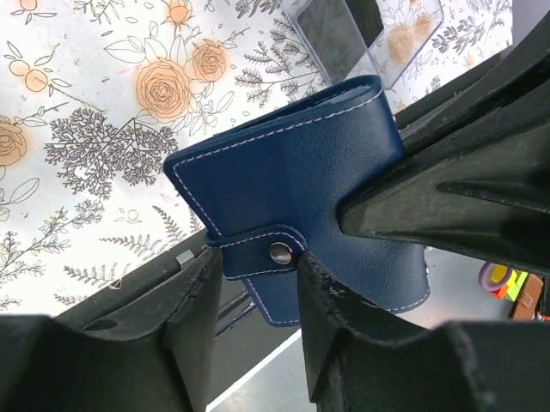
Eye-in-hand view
Calling sorted(objects, key=lambda o: o.y) on pixel coordinates with y pointing down, which is last, the metal snap stud @ (282, 253) or the blue wallet @ (264, 179)?
Answer: The metal snap stud.
Which is safer from a crop that removes the bottom part of the photo, the blue wallet @ (264, 179) or the metal snap stud @ (282, 253)?
Answer: The blue wallet.
